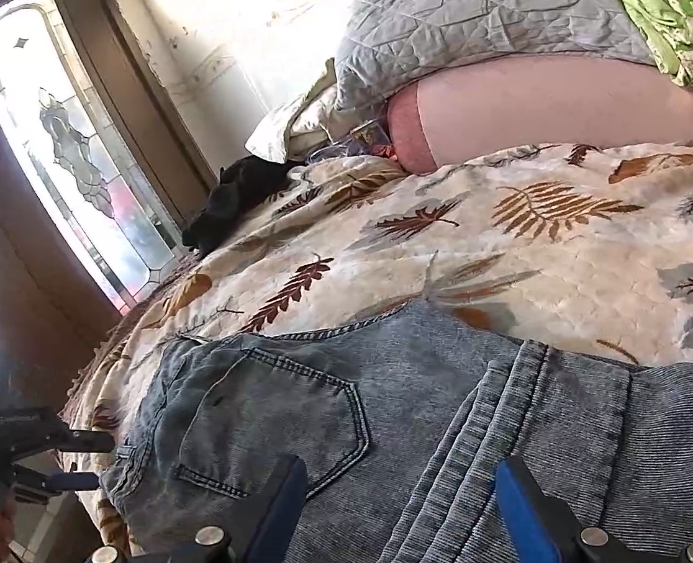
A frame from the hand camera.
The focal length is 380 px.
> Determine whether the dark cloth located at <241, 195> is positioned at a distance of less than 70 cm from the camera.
no
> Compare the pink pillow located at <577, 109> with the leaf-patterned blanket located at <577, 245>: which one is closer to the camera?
the leaf-patterned blanket
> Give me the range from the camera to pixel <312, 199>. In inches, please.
28.8 in
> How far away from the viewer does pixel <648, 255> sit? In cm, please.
23.5 cm
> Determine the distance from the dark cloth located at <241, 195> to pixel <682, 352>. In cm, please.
89.7 cm
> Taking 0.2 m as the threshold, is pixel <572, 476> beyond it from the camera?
no
